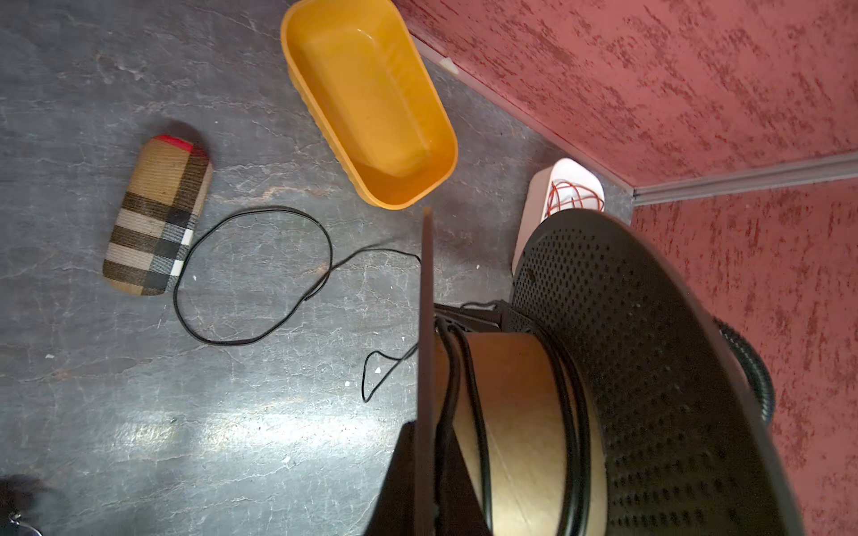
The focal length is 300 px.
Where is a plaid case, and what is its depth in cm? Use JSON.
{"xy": [171, 177], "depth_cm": 31.3}
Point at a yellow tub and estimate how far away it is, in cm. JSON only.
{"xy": [359, 75], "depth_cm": 43.2}
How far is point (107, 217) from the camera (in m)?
0.318
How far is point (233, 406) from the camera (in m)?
0.378
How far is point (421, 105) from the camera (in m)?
0.449
